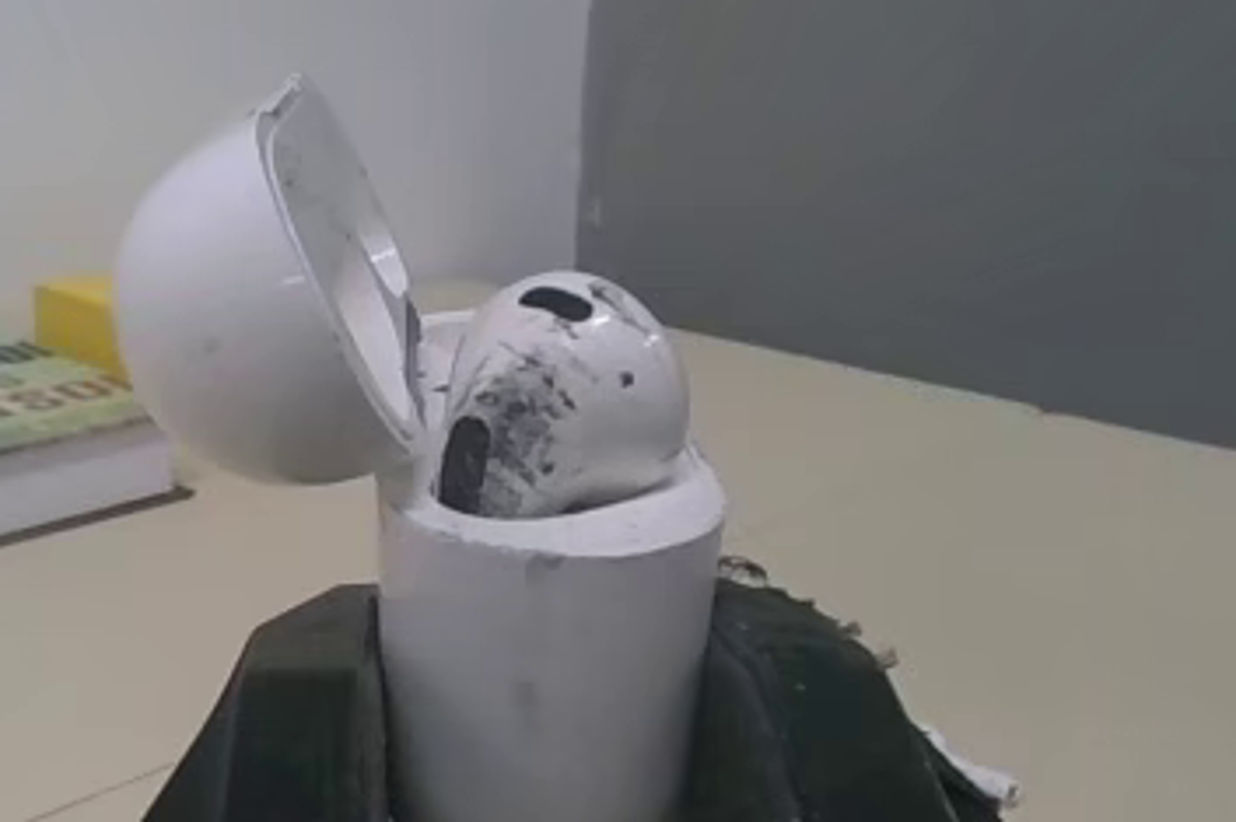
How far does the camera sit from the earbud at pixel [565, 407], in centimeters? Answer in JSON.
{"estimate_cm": 7}
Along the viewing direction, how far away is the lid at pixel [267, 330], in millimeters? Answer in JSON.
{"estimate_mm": 71}
